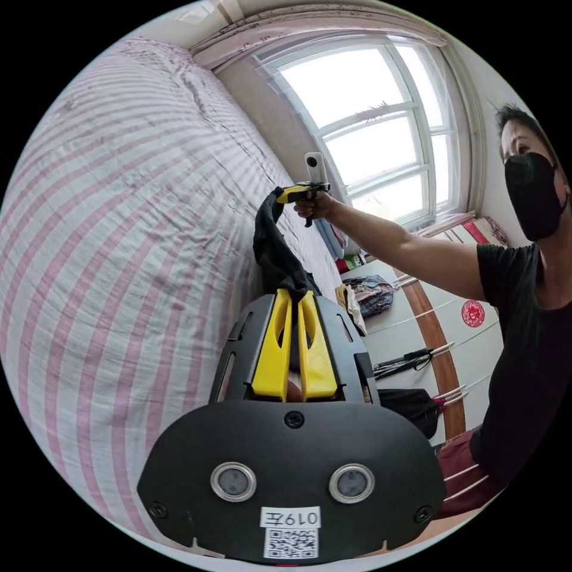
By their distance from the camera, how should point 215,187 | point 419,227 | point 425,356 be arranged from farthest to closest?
point 419,227 > point 425,356 > point 215,187

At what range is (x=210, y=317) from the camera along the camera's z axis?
225 millimetres

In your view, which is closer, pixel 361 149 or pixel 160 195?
pixel 160 195

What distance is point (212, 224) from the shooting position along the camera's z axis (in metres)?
0.293

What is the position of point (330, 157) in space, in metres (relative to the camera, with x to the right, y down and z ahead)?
(0.471, -1.481, 1.488)

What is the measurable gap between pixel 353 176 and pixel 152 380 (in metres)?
2.587

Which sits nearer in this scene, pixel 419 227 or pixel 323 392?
pixel 323 392

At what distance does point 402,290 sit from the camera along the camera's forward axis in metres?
1.840

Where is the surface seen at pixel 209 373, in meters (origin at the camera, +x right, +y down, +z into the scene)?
(-0.101, 0.106, 0.187)

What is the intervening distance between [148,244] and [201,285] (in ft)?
0.315

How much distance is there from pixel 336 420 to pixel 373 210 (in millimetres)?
2977

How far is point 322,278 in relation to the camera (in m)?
0.949

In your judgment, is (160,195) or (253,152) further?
(253,152)

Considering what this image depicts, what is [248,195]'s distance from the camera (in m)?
0.478

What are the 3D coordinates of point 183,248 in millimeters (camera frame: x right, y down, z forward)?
(-157, -63, 221)

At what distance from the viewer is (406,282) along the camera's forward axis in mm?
1853

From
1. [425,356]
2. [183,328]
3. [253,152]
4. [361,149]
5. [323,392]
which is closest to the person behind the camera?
[323,392]

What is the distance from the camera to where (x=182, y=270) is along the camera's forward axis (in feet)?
0.680

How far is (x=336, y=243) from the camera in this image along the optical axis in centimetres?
168.6

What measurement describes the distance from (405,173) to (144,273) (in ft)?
9.331

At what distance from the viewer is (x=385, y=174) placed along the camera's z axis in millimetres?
1789

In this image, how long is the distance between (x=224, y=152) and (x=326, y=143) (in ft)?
5.717

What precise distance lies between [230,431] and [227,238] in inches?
13.29
